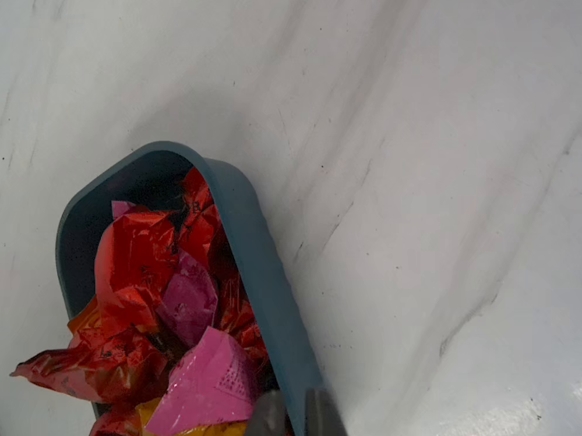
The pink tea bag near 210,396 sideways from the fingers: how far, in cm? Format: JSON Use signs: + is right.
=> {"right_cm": -4.6}
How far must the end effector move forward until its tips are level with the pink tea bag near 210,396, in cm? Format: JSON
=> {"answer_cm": 7.2}
